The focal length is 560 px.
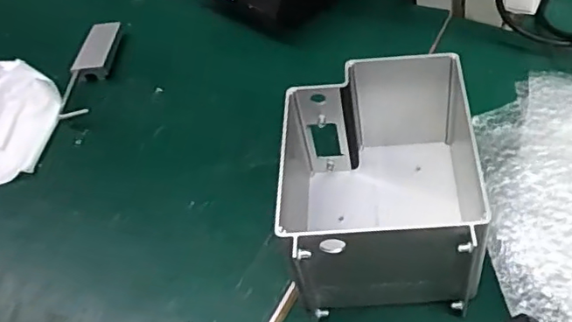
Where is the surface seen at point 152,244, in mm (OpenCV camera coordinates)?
(-104, 66, 476)

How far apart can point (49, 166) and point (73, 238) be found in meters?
0.10

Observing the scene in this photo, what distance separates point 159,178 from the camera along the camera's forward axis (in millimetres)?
515

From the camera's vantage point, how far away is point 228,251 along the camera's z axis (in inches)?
18.05

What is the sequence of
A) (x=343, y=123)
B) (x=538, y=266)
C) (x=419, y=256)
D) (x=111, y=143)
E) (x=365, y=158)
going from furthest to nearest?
(x=111, y=143), (x=365, y=158), (x=343, y=123), (x=538, y=266), (x=419, y=256)

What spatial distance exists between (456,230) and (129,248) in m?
0.27

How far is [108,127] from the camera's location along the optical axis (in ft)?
1.87

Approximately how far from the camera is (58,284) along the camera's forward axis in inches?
18.58

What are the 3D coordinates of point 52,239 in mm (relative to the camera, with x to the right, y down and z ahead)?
(-189, 63, 500)

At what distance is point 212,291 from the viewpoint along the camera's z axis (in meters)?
0.44

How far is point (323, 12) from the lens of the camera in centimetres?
59.0

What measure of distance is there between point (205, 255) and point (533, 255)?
252 millimetres

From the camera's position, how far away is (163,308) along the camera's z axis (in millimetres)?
441

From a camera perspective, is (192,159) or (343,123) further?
(192,159)

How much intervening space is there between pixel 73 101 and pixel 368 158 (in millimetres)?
308

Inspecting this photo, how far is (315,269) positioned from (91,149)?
0.29 m

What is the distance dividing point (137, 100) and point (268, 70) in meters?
0.14

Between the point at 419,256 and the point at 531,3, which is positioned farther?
the point at 531,3

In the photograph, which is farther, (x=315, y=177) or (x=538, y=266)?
(x=315, y=177)

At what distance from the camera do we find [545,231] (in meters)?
0.40

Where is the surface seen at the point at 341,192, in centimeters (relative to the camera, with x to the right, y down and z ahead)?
(4.7, 2.6, 46.8)

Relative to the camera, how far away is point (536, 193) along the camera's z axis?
409mm

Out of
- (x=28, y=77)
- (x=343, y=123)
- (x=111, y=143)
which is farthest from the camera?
(x=28, y=77)
